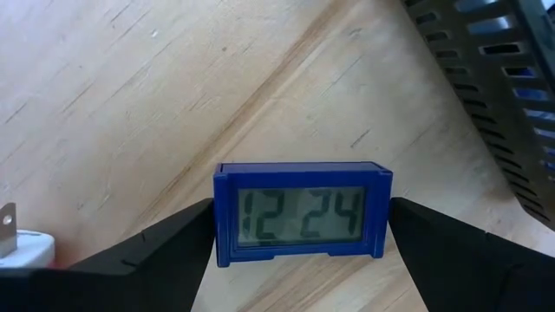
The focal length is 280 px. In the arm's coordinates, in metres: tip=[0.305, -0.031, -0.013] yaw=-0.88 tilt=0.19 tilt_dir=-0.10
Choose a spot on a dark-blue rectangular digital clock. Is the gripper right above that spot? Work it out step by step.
Dark-blue rectangular digital clock: at (297, 208)
Spot straight below the gripper: (306, 207)
Error right in the image ~ -0.005 m
Error up in the image ~ 0.003 m
Image right, in the arm's axes = (cos(yaw), sin(yaw)) = (cos(-0.88), sin(-0.88)) = (0.637, -0.771)
Image up, in the arm's axes = (-sin(yaw), cos(yaw)) = (0.771, 0.637)
Move = error right * image right + error up * image up = -0.005 * (0.637, -0.771) + 0.003 * (0.771, 0.637) = (-0.001, 0.006) m
Target = tip + move = (0.305, -0.031) + (-0.001, 0.006) = (0.304, -0.025) m
Distance to move = sqrt((-0.001)**2 + 0.006**2) = 0.006 m
Lined up (within 0.02 m)? 0.006 < 0.02, so yes
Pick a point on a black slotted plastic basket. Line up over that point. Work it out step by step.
Black slotted plastic basket: at (488, 35)
Spot straight below the gripper: (306, 207)
Error right in the image ~ 0.040 m
Error up in the image ~ 0.058 m
Image right, in the arm's axes = (cos(yaw), sin(yaw)) = (cos(-0.88), sin(-0.88)) = (0.637, -0.771)
Image up, in the arm's axes = (-sin(yaw), cos(yaw)) = (0.771, 0.637)
Move = error right * image right + error up * image up = 0.040 * (0.637, -0.771) + 0.058 * (0.771, 0.637) = (0.070, 0.006) m
Target = tip + move = (0.305, -0.031) + (0.070, 0.006) = (0.375, -0.025) m
Distance to move = sqrt(0.070**2 + 0.006**2) = 0.070 m
Lined up before the move (within 0.02 m)? 0.070 >= 0.02, so no
